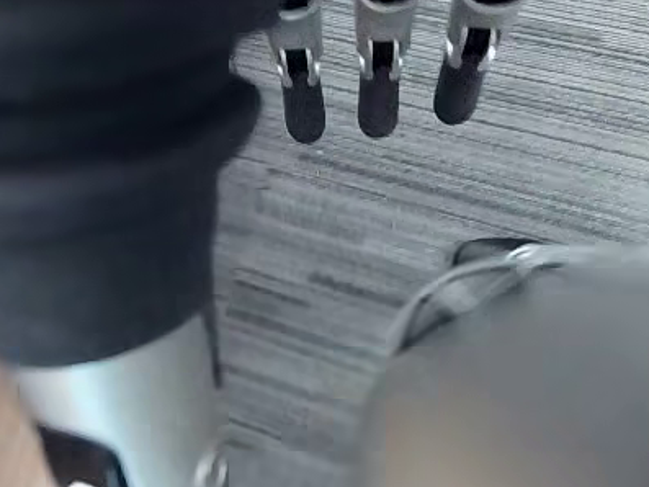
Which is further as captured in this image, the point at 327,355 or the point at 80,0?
the point at 327,355

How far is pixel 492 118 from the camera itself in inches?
22.79

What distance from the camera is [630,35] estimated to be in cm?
56.2

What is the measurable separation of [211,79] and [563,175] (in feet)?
1.93

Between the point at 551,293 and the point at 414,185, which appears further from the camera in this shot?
the point at 414,185

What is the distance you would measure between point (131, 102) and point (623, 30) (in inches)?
26.44

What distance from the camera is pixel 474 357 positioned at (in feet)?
0.55

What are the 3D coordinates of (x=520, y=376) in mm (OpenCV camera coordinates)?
(61, 42, 156)

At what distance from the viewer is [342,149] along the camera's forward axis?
60.4cm

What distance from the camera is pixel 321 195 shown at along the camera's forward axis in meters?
0.60

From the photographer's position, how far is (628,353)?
150 mm

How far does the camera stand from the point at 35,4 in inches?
1.41

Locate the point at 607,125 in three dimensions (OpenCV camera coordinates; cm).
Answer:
(31.7, -13.4, 55.7)

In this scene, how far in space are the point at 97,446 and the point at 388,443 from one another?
11.2cm

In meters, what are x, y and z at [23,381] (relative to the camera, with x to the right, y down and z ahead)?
(-0.037, 0.017, 0.060)

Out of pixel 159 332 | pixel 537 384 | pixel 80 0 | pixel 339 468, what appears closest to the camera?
pixel 80 0

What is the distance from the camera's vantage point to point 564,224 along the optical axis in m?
0.56

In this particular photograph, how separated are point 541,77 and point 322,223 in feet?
1.00

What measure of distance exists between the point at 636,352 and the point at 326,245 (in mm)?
459

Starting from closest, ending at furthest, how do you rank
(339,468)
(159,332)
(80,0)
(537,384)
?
1. (80,0)
2. (159,332)
3. (537,384)
4. (339,468)

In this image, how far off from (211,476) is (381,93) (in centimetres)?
13.6

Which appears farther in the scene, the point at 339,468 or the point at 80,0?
the point at 339,468

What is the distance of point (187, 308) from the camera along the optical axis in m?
0.06
